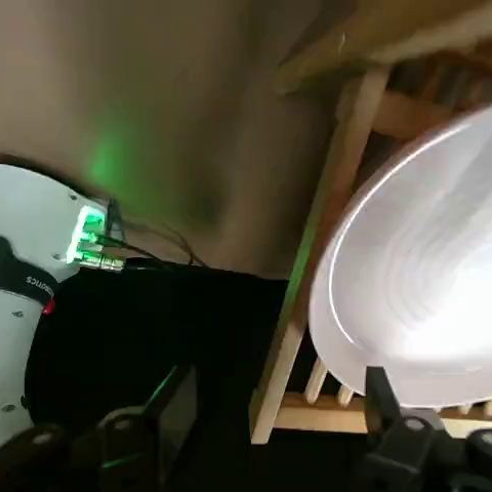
tool tip to the plate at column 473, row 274 along axis:
5.8 centimetres
the plate lateral position vs fingertips:
right 9.6 centimetres
wrist frame vert delta from the gripper axis to the plate:
up 3.2 centimetres
